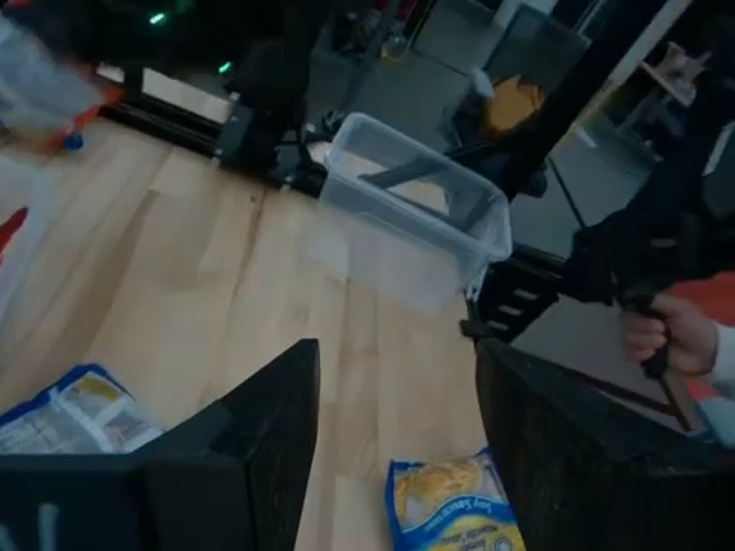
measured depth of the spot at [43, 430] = 36.4 centimetres
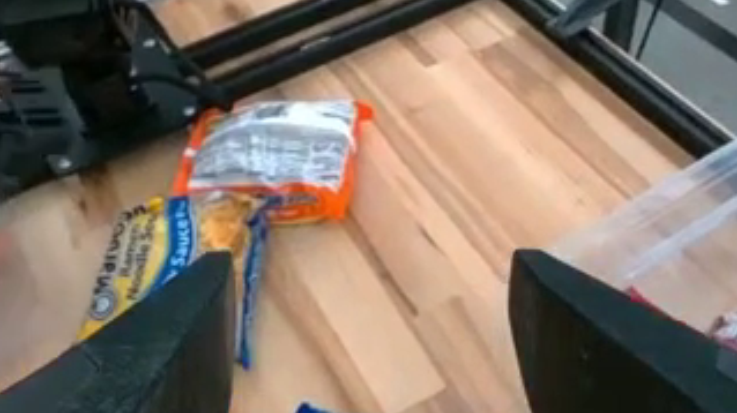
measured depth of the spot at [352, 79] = 64.8 centimetres
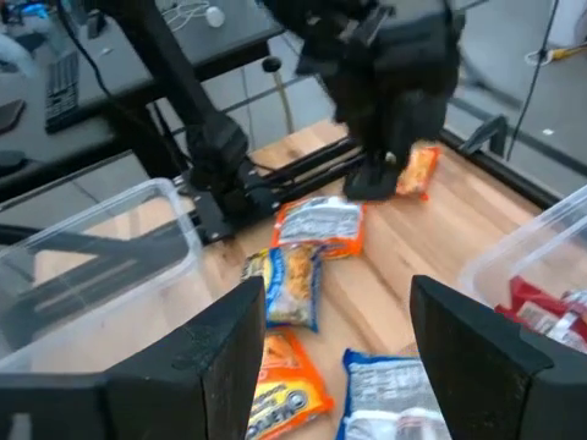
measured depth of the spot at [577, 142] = 180.6 centimetres
